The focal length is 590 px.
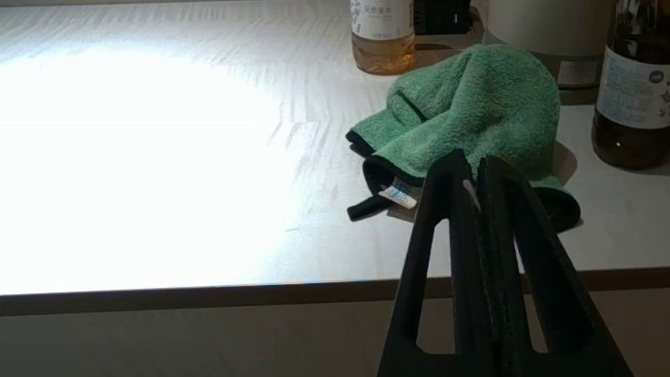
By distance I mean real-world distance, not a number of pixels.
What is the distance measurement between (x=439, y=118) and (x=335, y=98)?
0.511 ft

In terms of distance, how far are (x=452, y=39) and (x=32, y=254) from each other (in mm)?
453

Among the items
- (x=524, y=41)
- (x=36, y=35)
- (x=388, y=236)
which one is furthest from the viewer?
(x=36, y=35)

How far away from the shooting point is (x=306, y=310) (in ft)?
1.275

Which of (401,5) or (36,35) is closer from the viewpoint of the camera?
(401,5)

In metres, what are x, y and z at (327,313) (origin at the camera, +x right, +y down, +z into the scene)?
(-0.004, 0.082, 0.389)

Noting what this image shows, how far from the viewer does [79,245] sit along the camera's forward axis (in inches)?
17.02

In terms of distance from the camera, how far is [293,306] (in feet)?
1.271

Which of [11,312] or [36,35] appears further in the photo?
[36,35]

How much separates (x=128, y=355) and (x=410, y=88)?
280 mm

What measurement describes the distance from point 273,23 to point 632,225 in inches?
19.40

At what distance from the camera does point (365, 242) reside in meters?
0.403

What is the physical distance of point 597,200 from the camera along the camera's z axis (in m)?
0.406

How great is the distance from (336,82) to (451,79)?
0.179 m

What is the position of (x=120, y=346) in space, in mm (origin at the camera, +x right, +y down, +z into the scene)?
(-141, 106, 418)

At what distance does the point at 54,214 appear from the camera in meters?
0.461

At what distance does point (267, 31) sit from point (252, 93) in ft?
0.493

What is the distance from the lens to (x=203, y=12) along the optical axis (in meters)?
0.766

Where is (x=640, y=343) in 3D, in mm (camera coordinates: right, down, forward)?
(220, 113, 393)

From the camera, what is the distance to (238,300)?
1.282 ft

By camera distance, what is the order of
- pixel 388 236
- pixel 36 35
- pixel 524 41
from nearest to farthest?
1. pixel 388 236
2. pixel 524 41
3. pixel 36 35

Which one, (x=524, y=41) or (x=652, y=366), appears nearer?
(x=652, y=366)

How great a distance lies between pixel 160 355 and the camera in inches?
16.64
